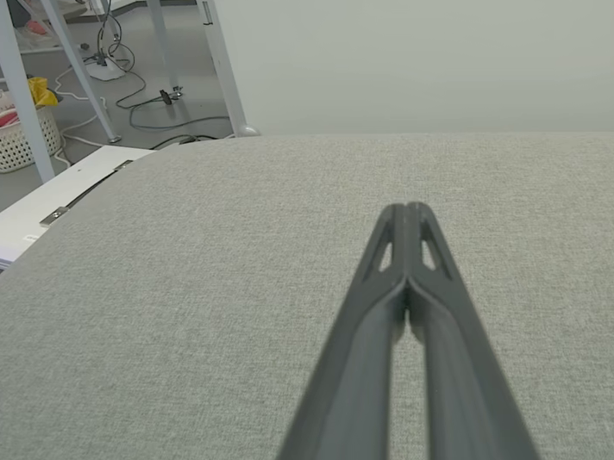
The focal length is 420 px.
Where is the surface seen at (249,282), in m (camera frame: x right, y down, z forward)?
(-0.037, 0.035, 0.303)

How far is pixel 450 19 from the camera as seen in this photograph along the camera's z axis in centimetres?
54.7

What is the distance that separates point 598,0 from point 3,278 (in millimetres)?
724

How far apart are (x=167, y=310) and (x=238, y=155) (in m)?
0.209

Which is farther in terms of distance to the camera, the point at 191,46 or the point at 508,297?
the point at 191,46

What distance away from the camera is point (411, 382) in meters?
0.225

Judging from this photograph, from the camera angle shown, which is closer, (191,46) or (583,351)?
(583,351)

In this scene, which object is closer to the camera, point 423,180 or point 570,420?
point 570,420

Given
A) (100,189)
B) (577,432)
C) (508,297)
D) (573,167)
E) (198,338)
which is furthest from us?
(100,189)

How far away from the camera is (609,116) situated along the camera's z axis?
563 millimetres

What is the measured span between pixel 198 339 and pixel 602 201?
0.307 metres

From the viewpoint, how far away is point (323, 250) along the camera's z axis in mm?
312

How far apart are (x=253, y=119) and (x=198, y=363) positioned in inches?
22.61

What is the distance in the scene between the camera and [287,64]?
0.673 metres

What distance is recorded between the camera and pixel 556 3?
48.8cm

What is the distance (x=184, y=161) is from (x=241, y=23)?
1.000ft

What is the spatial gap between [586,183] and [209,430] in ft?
1.058

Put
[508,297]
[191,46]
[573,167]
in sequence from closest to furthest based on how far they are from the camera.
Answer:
[508,297] < [573,167] < [191,46]

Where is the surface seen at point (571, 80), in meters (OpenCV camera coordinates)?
(0.391, -0.222, 0.548)

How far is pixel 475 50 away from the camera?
1.850 ft

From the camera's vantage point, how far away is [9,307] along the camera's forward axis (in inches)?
13.53

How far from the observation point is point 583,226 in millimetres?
276

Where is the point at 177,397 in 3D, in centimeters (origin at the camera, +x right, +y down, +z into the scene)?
(-6.9, 9.0, 25.3)
